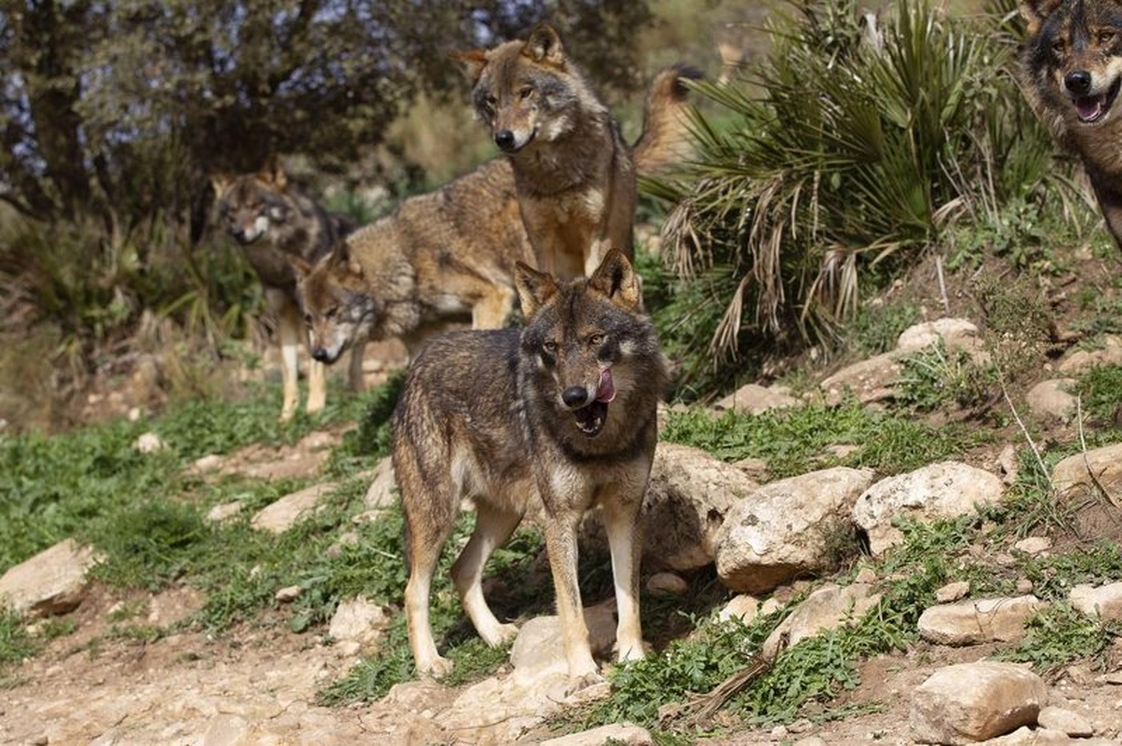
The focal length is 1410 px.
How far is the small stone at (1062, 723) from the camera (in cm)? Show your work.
Opposite edges: (1038, 713), (1094, 730)
True size ≈ 20.0 cm
Size in the image = √((1094 - 1038)² + (730 - 713)²) = 59 px
Distance = focal length · true size / size in the image = 1410 · 20.0 / 59 = 478.0 cm
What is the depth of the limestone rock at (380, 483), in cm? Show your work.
Opposite edges: (383, 459), (383, 509)
True size ≈ 34.0 cm
Size in the image = 509 - 459 = 50 px
Distance = focal length · true size / size in the image = 1410 · 34.0 / 50 = 958.8 cm
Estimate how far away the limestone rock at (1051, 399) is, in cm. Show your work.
Opposite edges: (1025, 399), (1076, 399)
True size ≈ 27.9 cm
Size in the image = 1076 - 1025 = 51 px
Distance = focal length · true size / size in the image = 1410 · 27.9 / 51 = 771.4 cm
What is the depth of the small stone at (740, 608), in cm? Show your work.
Opposite edges: (717, 613), (758, 613)
True size ≈ 19.8 cm
Size in the image = 758 - 717 = 41 px
Distance = focal length · true size / size in the image = 1410 · 19.8 / 41 = 680.9 cm
